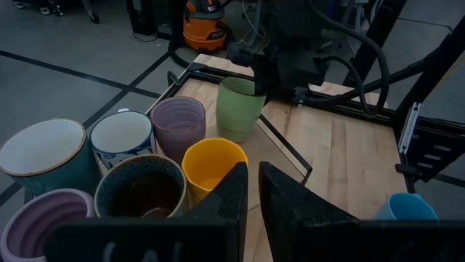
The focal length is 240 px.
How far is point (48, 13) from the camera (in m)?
3.506
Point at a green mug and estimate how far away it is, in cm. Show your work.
Position in the image: (240, 108)
Edge pixels: (216, 103), (259, 116)
Apparent span = √((259 - 216)² + (116 - 103)²) = 45 px
Real span ≈ 8.0 cm
Distance from the camera = focal length · real span / apparent span = 240 · 8.0 / 45 = 42.7 cm
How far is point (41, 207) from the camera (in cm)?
25.8
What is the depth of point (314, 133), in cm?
72.5
